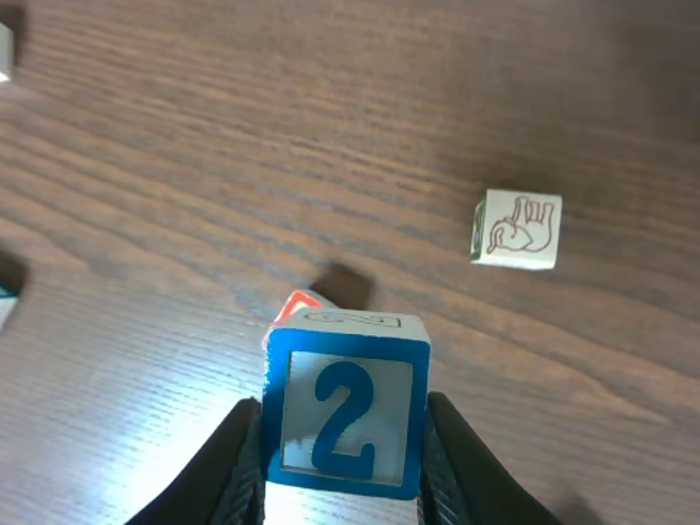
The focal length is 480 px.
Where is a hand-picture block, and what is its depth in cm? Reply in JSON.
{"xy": [515, 229], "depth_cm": 19.4}
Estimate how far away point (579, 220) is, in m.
0.219
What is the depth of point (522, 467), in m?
0.216
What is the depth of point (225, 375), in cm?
23.7
